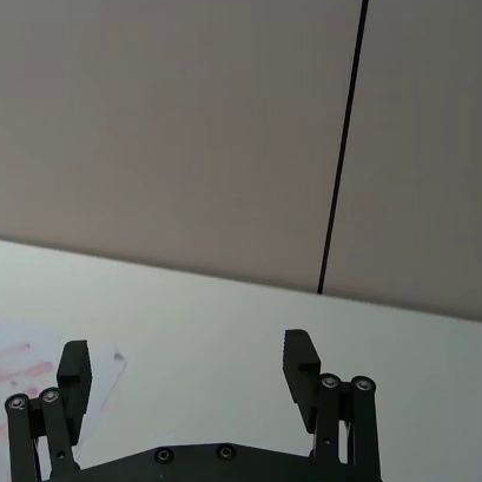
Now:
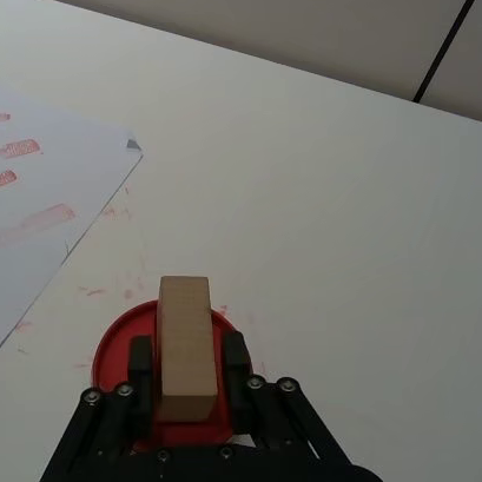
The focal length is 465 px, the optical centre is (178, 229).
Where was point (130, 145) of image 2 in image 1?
[116, 357]
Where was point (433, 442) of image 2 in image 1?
out of view
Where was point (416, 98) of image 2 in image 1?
[319, 290]
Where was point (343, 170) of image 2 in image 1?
[270, 354]
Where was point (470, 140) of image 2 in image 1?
[359, 318]
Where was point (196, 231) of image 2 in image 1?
[168, 416]
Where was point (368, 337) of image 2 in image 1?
hidden
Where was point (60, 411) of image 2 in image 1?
out of view
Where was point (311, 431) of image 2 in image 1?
on the gripper
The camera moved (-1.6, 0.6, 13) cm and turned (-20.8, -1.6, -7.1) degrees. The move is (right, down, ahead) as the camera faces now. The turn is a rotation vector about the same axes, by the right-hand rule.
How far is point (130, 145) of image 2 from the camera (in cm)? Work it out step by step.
Same point in image 1: (116, 357)
Lens distortion: small
Corrected for the turn = (116, 357) rotated by (20.8, 1.6, 7.1) degrees = (126, 178)
Parallax in y = 178 - 145 = 33 px
Pixels from centre = 178 - 229 = -51 px
Depth = (focal length * move down - pixels from centre * move ahead) / parallax = (465 * 0.6 - (-51) * 13) / 33 = (279 - (-663)) / 33 = 942 / 33 = 28.5 cm
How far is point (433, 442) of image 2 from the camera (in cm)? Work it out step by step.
Same point in image 1: out of view, so can't triangulate
Depth by eye: about 19.6 cm
